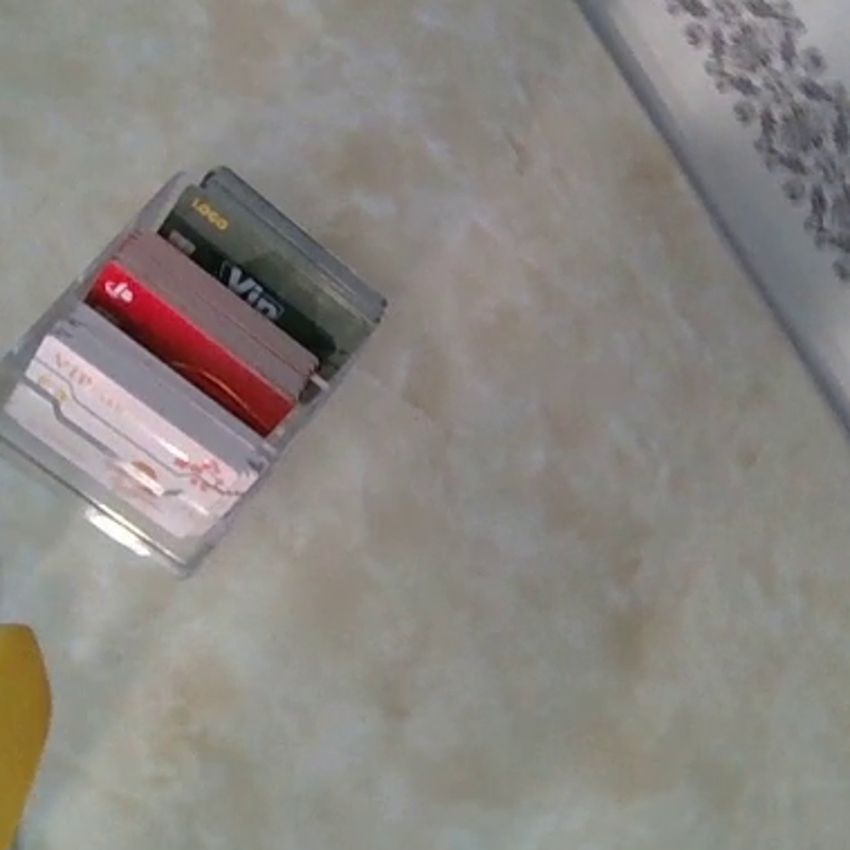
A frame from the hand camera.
(1) Approach-axis distance from fingertips to the card holder seen at (88, 407), please.
Solution: The card holder seen at (88, 407) is 7.9 inches ahead.
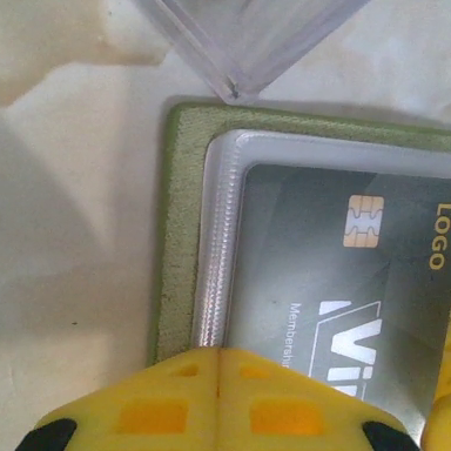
(2) Approach-axis distance from fingertips to the dark grey credit card seen at (348, 255), please.
Solution: The dark grey credit card seen at (348, 255) is 0.6 inches ahead.
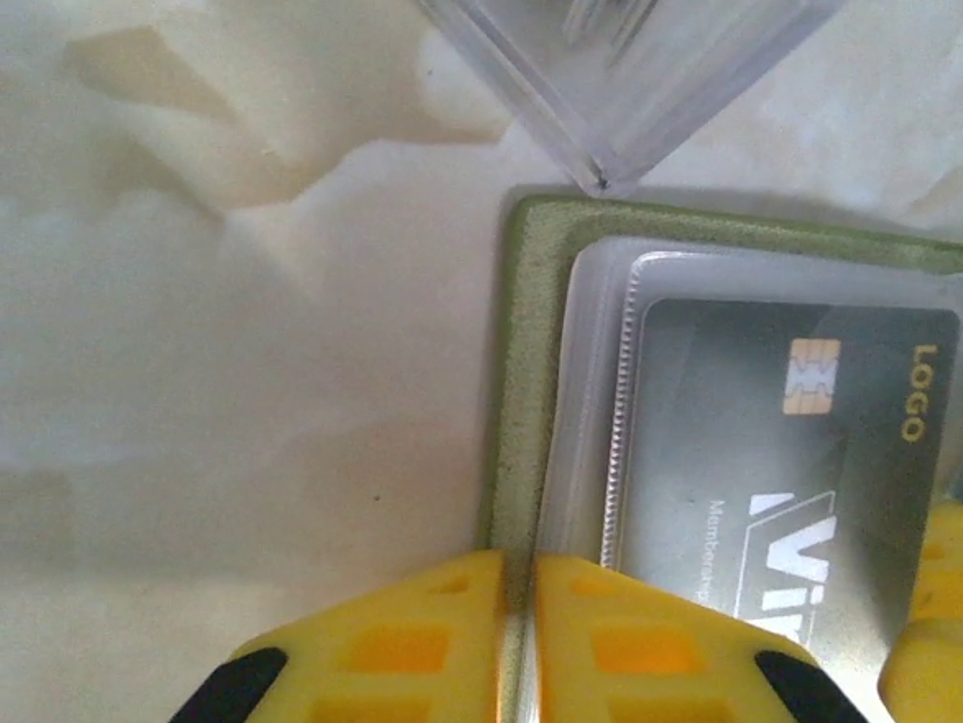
(3) Approach-axis distance from fingertips to the dark grey credit card seen at (786, 421), please.
Solution: The dark grey credit card seen at (786, 421) is 0.5 inches ahead.
